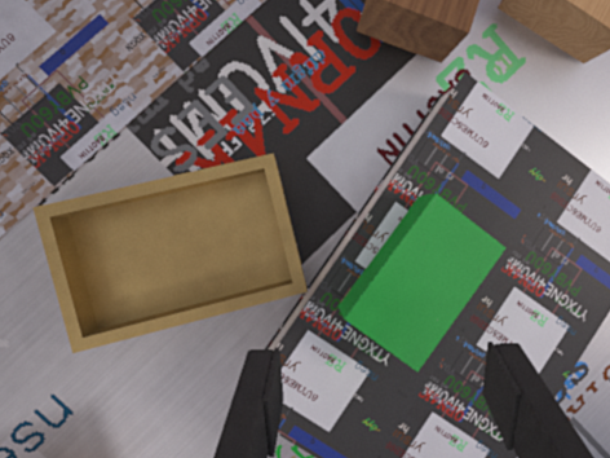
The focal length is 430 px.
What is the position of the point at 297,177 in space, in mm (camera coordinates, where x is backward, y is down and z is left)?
(-218, -26, 3)

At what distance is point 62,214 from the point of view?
199mm

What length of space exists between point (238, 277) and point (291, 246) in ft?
0.11

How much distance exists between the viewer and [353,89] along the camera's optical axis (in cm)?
21.7

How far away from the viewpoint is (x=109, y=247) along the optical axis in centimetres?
21.4

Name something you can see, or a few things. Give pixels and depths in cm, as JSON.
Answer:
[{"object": "tray", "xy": [169, 251], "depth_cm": 21.5}, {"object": "block", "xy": [420, 280], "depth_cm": 16.2}, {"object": "book", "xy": [524, 299], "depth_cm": 18.7}]

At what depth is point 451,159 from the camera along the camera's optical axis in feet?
0.61

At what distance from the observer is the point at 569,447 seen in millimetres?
75

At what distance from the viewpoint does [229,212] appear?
0.21 metres

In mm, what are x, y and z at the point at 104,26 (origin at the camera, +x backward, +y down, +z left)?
(-1061, -472, 462)

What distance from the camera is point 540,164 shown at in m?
0.18

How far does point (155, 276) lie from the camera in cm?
21.5

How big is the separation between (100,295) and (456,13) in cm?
20.5
